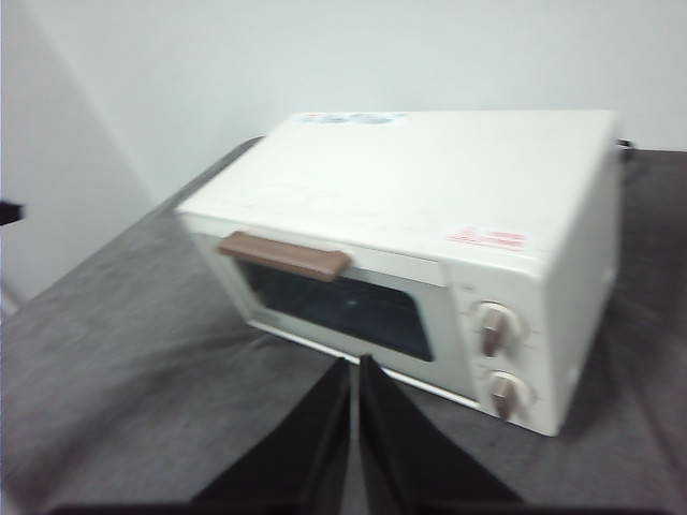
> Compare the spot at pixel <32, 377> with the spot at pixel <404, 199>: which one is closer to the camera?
spot at pixel <404, 199>
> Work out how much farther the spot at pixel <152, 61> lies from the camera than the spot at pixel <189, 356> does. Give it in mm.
523
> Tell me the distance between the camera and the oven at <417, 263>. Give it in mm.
338
